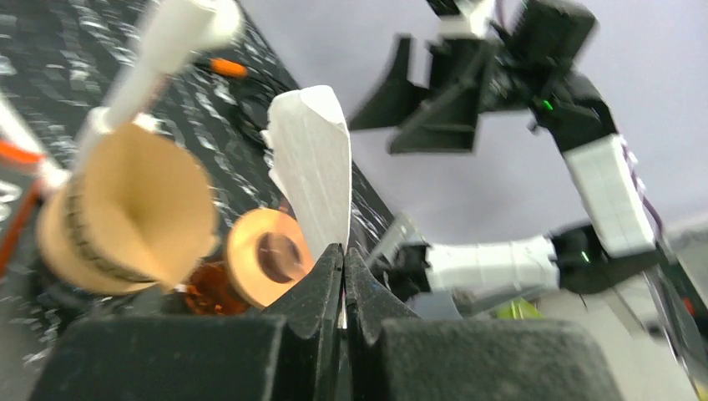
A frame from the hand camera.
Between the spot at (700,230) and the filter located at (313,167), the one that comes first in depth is the filter located at (313,167).
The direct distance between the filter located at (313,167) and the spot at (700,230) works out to 35.1 inches.
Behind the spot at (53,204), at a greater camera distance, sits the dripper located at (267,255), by 3.6 inches.
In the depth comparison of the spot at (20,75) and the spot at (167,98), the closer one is the spot at (20,75).
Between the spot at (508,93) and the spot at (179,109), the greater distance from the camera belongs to the spot at (179,109).
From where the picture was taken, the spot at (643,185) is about 27.5 inches away.
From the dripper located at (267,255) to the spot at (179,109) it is 13.0 inches.
